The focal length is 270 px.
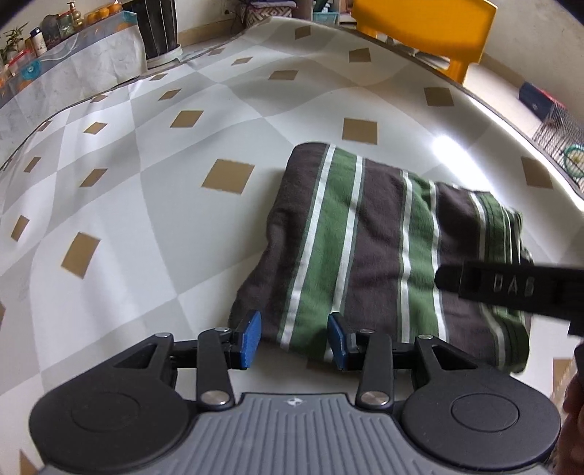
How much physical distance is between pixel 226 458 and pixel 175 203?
9.42 inches

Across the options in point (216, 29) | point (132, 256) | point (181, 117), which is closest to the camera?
point (132, 256)

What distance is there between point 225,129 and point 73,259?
235 mm

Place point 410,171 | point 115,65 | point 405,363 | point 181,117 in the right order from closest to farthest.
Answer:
point 405,363
point 410,171
point 181,117
point 115,65

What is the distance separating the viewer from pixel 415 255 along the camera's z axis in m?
0.203

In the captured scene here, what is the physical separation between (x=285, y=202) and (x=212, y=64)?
1.819ft

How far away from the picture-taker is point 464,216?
0.210m

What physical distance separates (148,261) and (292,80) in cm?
34.7

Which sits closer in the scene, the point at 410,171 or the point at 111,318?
the point at 111,318

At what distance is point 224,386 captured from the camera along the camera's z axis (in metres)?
0.065

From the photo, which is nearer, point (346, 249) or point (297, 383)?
point (297, 383)

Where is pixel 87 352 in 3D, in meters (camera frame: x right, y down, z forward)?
(-0.172, 0.082, 0.167)

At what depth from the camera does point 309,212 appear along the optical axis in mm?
200

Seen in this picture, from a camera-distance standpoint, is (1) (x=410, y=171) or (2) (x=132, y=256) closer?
(2) (x=132, y=256)

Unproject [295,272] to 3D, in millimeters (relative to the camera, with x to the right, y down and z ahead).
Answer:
(1, 13, 182)

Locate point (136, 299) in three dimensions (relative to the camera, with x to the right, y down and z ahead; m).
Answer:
(-0.128, 0.037, 0.192)

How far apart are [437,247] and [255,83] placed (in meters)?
0.373

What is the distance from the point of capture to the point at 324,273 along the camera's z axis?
185 millimetres

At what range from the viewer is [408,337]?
0.536 ft

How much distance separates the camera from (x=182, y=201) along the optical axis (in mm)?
241

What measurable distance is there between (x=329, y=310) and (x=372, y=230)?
0.243 feet

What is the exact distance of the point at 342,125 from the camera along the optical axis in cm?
31.3

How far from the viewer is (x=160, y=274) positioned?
0.204 metres
